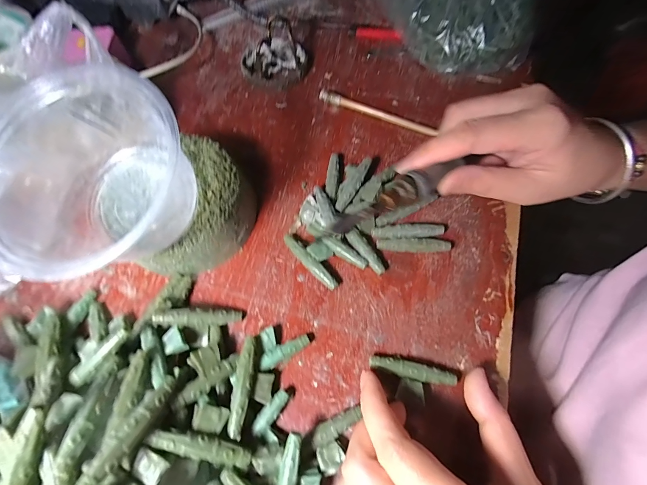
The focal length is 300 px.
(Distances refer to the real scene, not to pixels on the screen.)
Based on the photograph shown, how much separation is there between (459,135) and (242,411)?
0.21m

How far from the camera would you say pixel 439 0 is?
0.29m

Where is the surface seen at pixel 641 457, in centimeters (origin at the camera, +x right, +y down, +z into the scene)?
(16.0, 10.8, 15.1)

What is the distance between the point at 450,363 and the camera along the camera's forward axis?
0.672ft

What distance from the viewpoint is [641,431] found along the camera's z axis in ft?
0.51

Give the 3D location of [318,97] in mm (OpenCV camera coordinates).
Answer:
(-5, -147, 303)

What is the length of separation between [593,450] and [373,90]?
12.98 inches

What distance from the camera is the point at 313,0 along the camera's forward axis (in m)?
0.37

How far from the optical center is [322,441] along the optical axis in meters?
0.18

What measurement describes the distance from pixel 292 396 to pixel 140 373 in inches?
3.65

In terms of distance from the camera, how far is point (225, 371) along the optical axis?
18.8cm

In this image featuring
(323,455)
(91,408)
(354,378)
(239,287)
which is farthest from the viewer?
(239,287)

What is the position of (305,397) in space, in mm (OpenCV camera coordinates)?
(-12, 103, 199)

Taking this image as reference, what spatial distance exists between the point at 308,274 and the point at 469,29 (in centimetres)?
26.8

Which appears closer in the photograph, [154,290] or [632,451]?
[632,451]

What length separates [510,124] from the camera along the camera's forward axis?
17.8 centimetres

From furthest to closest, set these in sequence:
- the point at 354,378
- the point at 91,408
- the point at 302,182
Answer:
the point at 302,182, the point at 354,378, the point at 91,408

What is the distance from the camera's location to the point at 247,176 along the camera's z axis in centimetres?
27.0

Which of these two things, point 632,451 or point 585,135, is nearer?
point 632,451

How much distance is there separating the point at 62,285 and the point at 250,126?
20.5cm

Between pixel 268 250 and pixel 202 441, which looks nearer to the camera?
pixel 202 441

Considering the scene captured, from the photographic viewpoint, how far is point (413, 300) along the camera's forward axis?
0.22m

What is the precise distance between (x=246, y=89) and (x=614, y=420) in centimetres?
38.7
